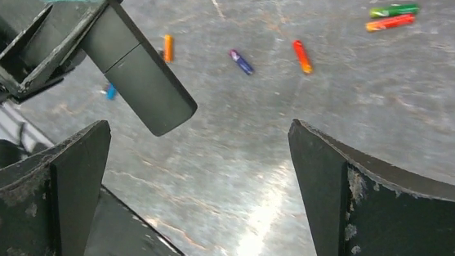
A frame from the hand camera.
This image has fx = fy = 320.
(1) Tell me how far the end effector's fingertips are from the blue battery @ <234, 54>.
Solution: about 27.5 centimetres
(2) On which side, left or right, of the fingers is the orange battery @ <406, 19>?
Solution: right
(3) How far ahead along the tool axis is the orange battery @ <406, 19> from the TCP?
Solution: about 17.5 centimetres
